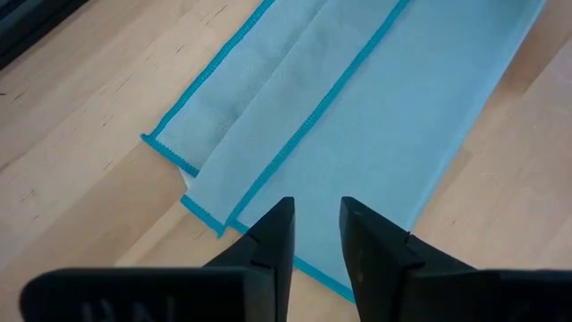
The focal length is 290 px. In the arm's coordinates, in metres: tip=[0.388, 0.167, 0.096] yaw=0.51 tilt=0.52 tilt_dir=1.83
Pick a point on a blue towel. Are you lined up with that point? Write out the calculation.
Blue towel: pixel (352, 124)
Spot straight below the gripper: (283, 212)
Gap right in the picture ≈ 0.053 m
Gap up in the picture ≈ 0.066 m
Picture right, in the arm's axes = (cos(yaw), sin(yaw)) = (cos(0.51), sin(0.51)) = (0.873, 0.488)
Picture up, in the arm's axes = (-sin(yaw), cos(yaw)) = (-0.488, 0.873)
Move = gap right × picture right + gap up × picture up = 0.053 × (0.873, 0.488) + 0.066 × (-0.488, 0.873) = (0.014, 0.083) m
New position = tip + move = (0.388, 0.167) + (0.014, 0.083) = (0.402, 0.250) m
Distance to move = √(0.014² + 0.083²) = 0.084 m
Lined up (within 0.02 m)? 0.084 ≥ 0.02, so no
